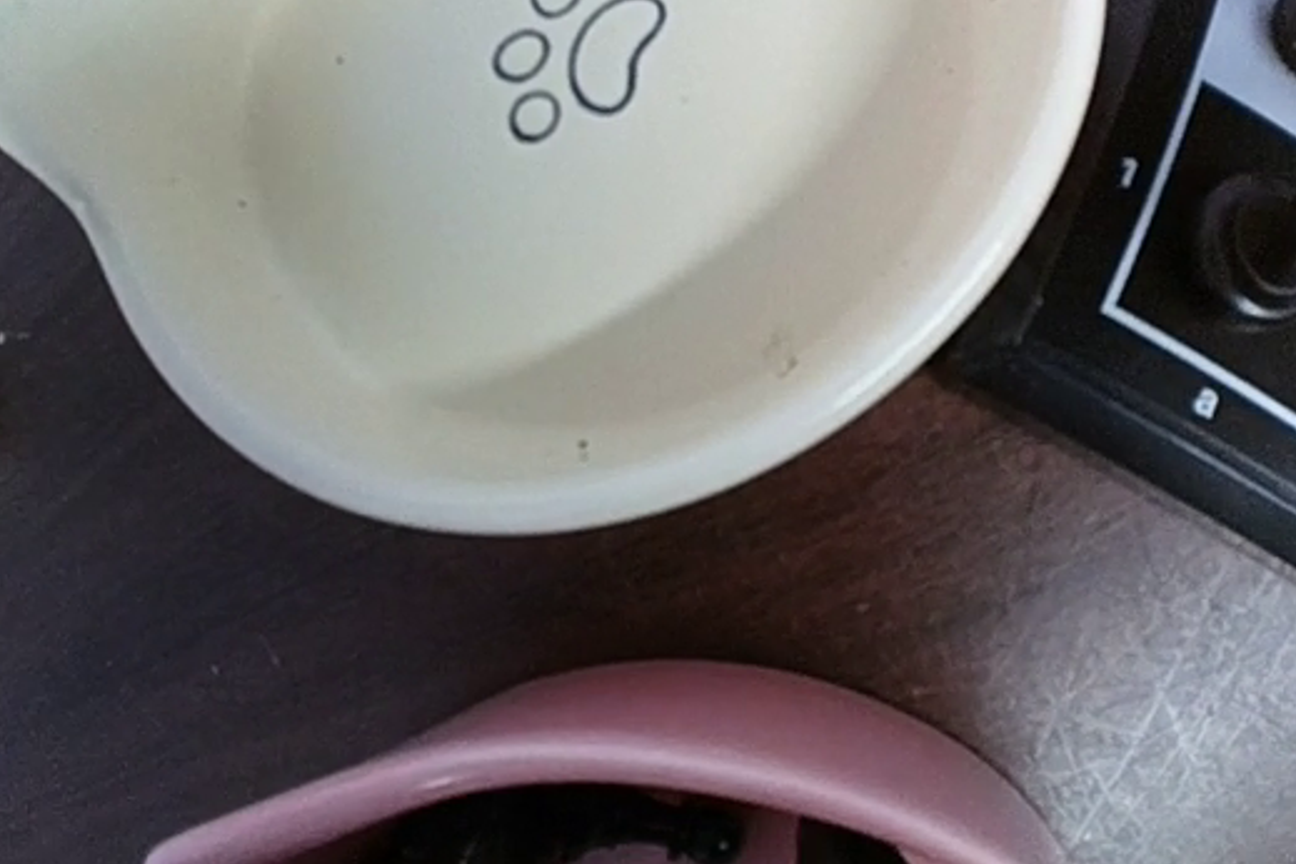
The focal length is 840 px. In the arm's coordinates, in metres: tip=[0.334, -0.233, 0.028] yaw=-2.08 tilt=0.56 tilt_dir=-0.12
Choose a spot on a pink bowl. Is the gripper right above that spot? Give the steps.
Pink bowl: at (790, 747)
Where the gripper would land: (675, 787)
Offset right in the picture ≈ 0.018 m
Offset up in the picture ≈ 0.018 m
Picture right, in the arm's axes = (cos(yaw), sin(yaw)) = (cos(-2.08), sin(-2.08)) = (-0.487, -0.873)
Picture up, in the arm's axes = (-sin(yaw), cos(yaw)) = (0.873, -0.487)
Move = offset right × picture right + offset up × picture up = 0.018 × (-0.487, -0.873) + 0.018 × (0.873, -0.487) = (0.007, -0.024) m
New position = tip + move = (0.334, -0.233) + (0.007, -0.024) = (0.341, -0.257) m
Distance to move = √(0.007² + (-0.024)²) = 0.025 m
Lined up (within 0.02 m)? 0.025 ≥ 0.02, so no
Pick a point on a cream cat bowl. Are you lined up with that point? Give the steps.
Cream cat bowl: at (535, 131)
Where the gripper would land: (675, 787)
Offset right in the picture ≈ -0.018 m
Offset up in the picture ≈ 0.087 m
Picture right, in the arm's axes = (cos(yaw), sin(yaw)) = (cos(-2.08), sin(-2.08)) = (-0.487, -0.873)
Picture up, in the arm's axes = (-sin(yaw), cos(yaw)) = (0.873, -0.487)
Move = offset right × picture right + offset up × picture up = -0.018 × (-0.487, -0.873) + 0.087 × (0.873, -0.487) = (0.085, -0.027) m
New position = tip + move = (0.334, -0.233) + (0.085, -0.027) = (0.419, -0.260) m
Distance to move = √(0.085² + (-0.027)²) = 0.089 m
Lined up (within 0.02 m)? 0.089 ≥ 0.02, so no
